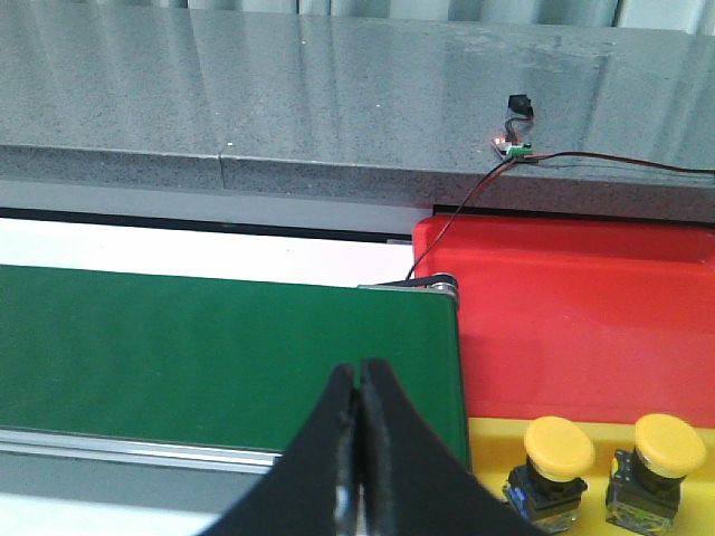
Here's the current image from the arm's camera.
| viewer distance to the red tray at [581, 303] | 52.4 centimetres. |
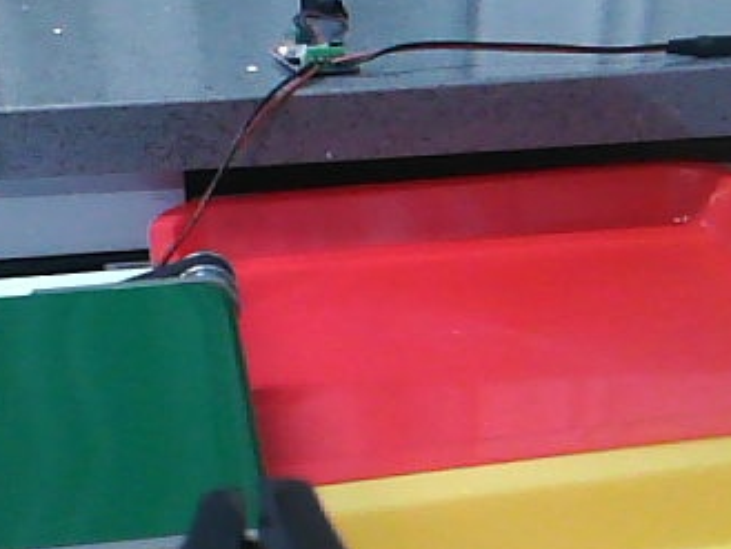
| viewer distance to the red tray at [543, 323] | 53.8 centimetres. |
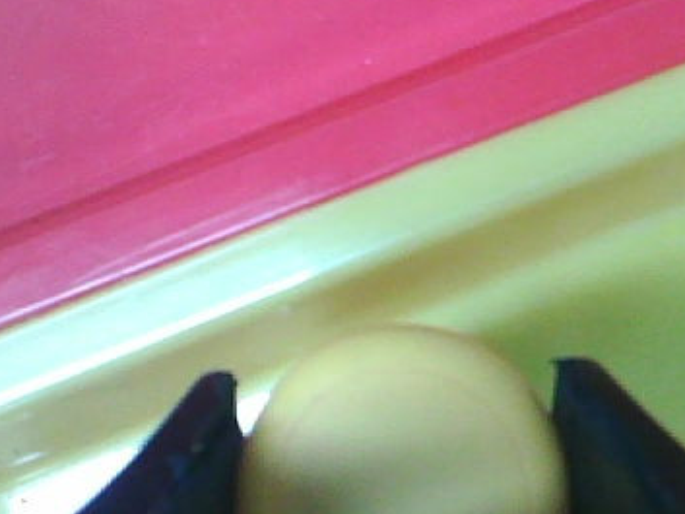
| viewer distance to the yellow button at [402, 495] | 10.1 centimetres. |
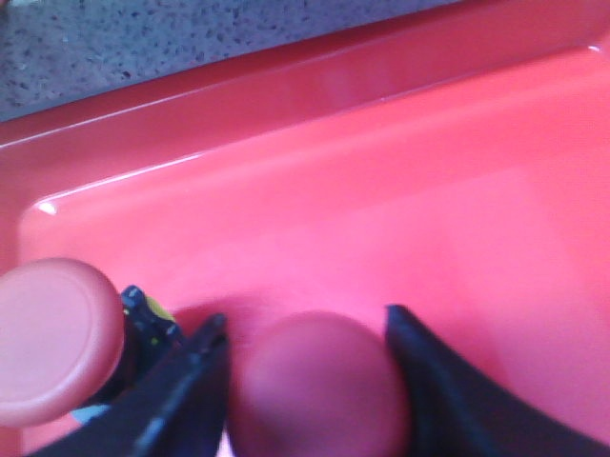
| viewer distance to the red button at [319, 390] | 9.1 centimetres. |
